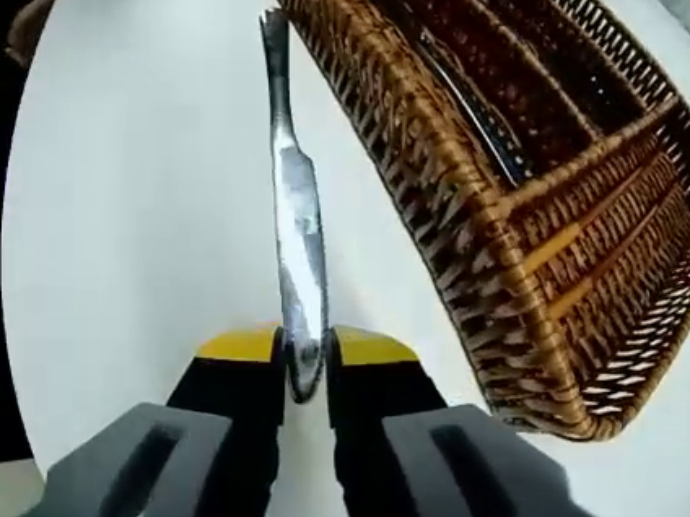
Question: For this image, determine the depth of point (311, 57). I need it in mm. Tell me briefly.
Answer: Close to 172 mm.

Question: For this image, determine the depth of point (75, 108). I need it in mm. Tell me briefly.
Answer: Close to 144 mm.

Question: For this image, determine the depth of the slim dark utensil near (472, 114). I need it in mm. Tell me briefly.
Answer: Close to 164 mm.

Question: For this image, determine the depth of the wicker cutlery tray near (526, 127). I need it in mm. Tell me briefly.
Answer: Close to 156 mm.

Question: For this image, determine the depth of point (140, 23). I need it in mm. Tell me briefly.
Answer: Close to 169 mm.

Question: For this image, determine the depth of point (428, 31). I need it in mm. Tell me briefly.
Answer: Close to 183 mm.

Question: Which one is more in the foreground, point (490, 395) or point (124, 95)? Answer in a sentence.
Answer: That would be point (490, 395).

